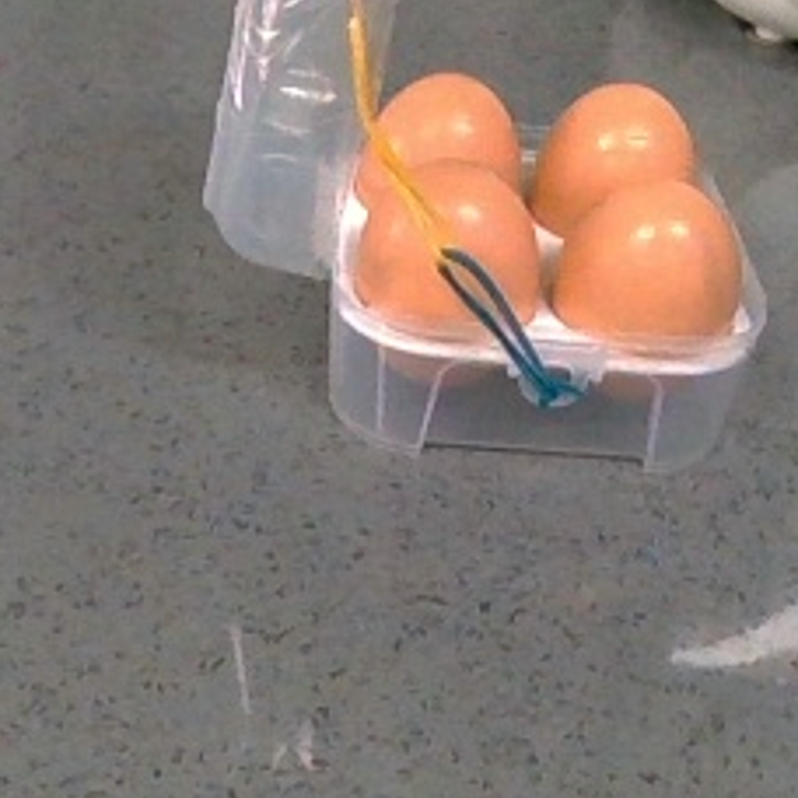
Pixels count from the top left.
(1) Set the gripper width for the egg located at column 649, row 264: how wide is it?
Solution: 3.9 cm.
